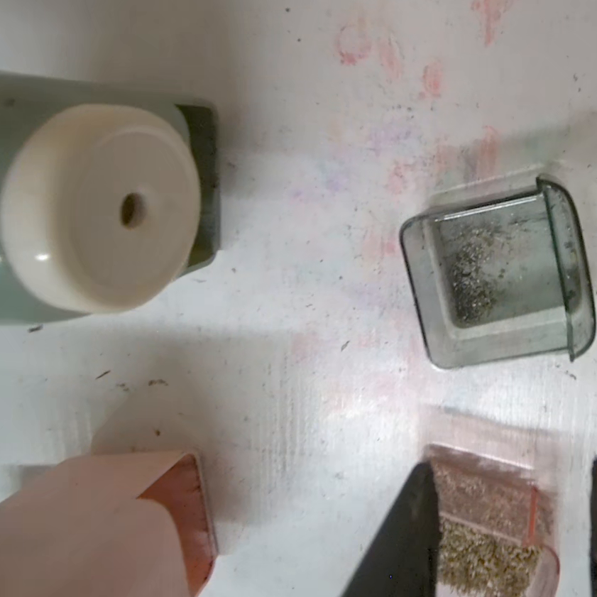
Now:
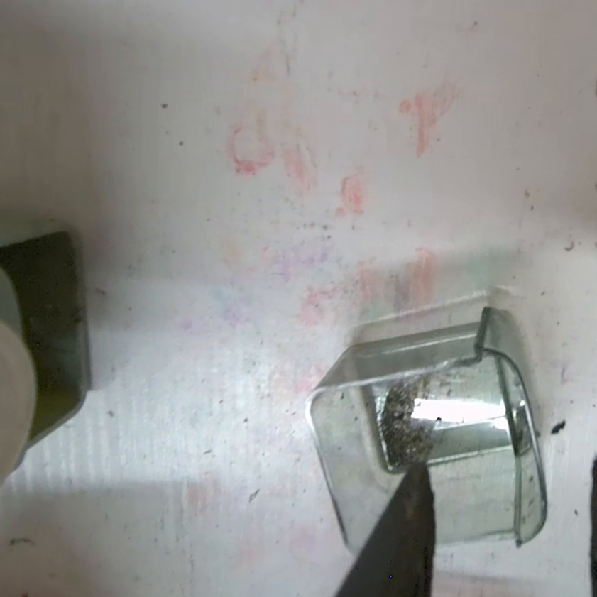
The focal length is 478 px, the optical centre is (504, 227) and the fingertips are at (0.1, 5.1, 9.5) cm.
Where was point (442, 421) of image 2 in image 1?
[504, 277]
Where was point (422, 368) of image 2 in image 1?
[488, 218]
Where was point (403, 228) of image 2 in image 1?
[473, 108]
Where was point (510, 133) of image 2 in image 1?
[561, 26]
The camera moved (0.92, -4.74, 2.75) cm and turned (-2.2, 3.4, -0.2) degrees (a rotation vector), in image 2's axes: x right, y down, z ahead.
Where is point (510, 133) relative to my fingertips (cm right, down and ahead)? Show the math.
Same point in image 1: (561, 26)
Lens distortion: small, but non-square pixels can throw off triangulation
Depth ≈ 14.4 cm
Right of the camera ≈ 0.2 cm
Down from the camera ≈ -2.6 cm
Offset = (right, down, depth) - fingertips = (0.2, -2.6, 14.4) - (0.1, 5.1, 9.5) = (0.1, -7.7, 4.9) cm
If I closed now, would that point be between the fingertips? no
